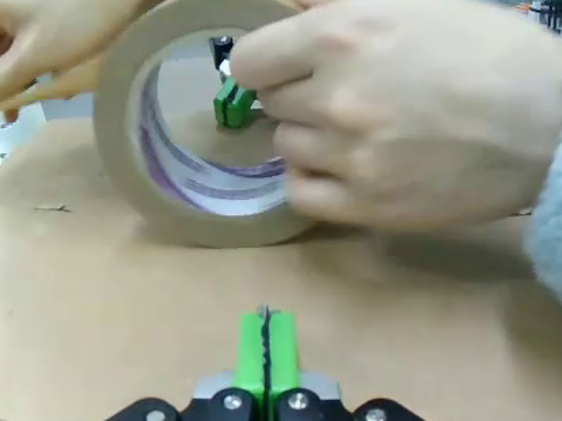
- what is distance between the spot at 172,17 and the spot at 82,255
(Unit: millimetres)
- 115 millimetres
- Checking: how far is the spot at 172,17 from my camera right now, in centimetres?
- 17.9 centimetres
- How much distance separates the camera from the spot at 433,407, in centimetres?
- 14.4 centimetres
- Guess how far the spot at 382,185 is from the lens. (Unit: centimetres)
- 16.1 centimetres
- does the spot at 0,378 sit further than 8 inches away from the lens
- no
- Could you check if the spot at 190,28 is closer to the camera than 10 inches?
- yes
